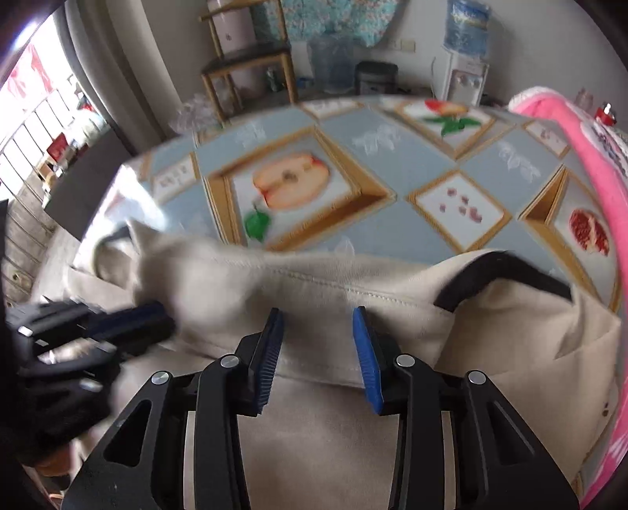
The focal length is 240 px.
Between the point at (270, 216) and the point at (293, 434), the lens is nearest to the point at (293, 434).
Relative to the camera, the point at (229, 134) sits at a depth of 253 mm.
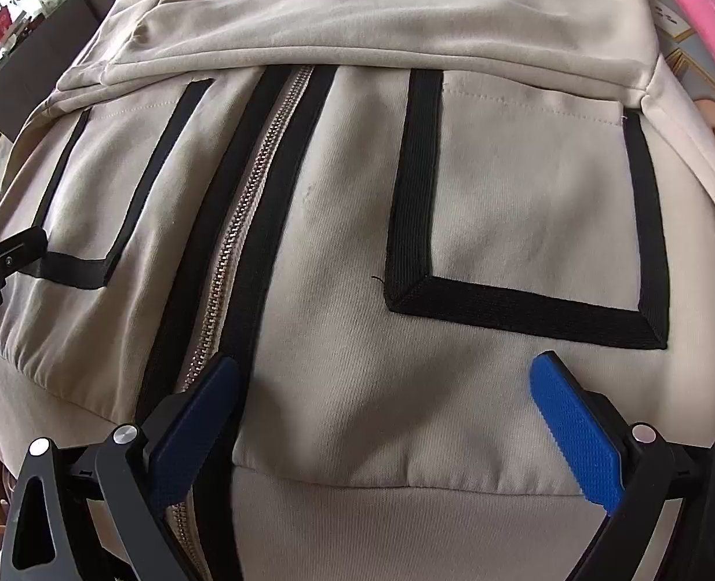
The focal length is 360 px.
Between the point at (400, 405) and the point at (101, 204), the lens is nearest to the point at (400, 405).
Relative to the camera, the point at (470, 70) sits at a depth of 141 mm.
